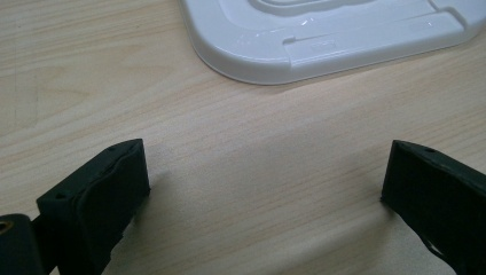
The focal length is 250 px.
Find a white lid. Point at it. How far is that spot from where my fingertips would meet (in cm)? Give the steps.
Where the fingertips would meet: at (264, 154), depth ≈ 11.4 cm
White lid: at (344, 39), depth ≈ 12.1 cm
Forward = object depth - fingertip depth = 12.1 - 11.4 = 0.7 cm
Right of the fingertips ≈ 4.0 cm
Down from the fingertips ≈ -5.6 cm
Distance = √(forward² + right² + down²) = √(0.7² + 4.0² + (-5.6)²) = 6.9 cm
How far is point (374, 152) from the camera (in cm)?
10.5
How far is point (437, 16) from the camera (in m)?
0.127
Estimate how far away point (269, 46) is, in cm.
11.6
